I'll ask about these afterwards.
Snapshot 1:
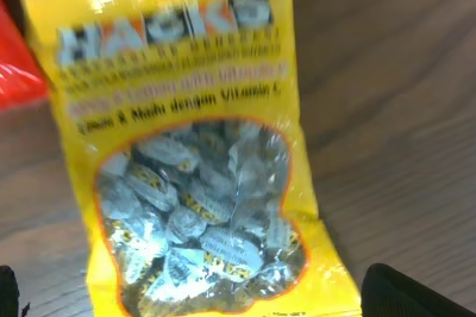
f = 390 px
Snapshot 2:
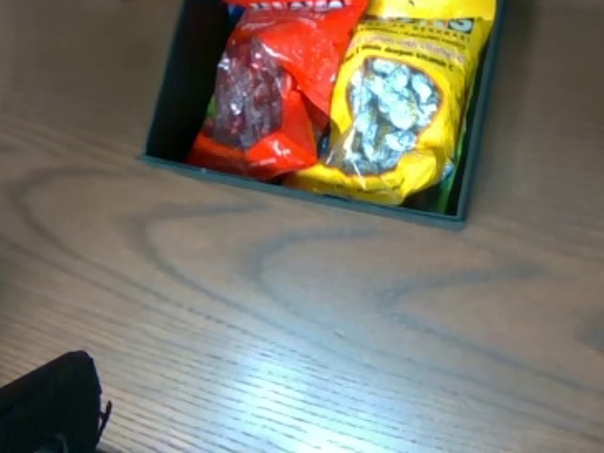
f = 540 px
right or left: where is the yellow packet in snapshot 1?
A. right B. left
B
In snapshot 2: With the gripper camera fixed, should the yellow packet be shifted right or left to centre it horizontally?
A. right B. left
B
